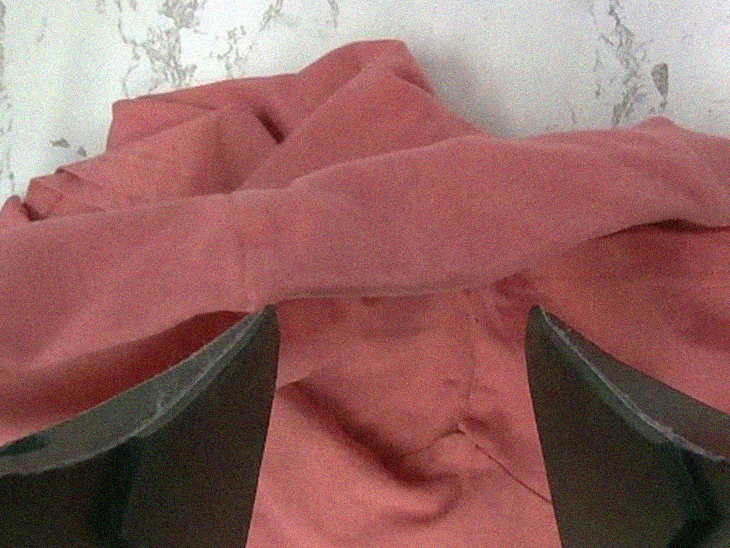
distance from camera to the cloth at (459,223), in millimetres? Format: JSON {"estimate_mm": 190}
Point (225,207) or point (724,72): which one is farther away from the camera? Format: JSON {"estimate": "point (724,72)"}
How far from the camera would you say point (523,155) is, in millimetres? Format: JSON {"estimate_mm": 189}
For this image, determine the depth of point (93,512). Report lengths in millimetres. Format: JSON {"estimate_mm": 67}
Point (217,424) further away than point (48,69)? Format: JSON {"estimate": false}
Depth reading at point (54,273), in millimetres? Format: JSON {"estimate_mm": 194}
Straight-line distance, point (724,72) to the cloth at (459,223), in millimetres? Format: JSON {"estimate_mm": 150}
